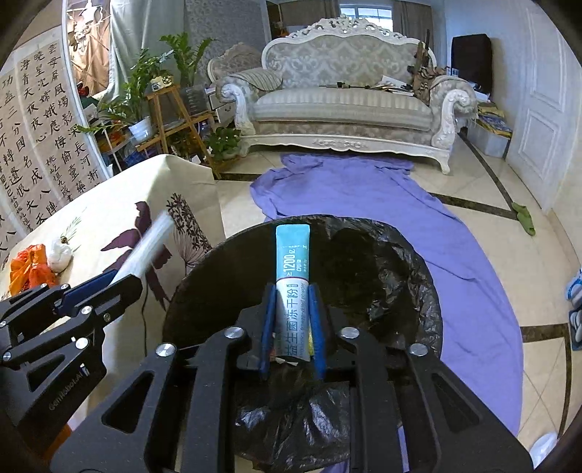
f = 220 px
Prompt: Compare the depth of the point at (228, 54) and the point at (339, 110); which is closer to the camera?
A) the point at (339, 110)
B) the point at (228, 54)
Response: A

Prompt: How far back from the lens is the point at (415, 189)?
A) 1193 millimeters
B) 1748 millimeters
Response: A

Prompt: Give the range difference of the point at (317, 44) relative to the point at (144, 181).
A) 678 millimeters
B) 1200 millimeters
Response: B

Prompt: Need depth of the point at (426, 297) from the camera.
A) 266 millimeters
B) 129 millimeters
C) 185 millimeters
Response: C

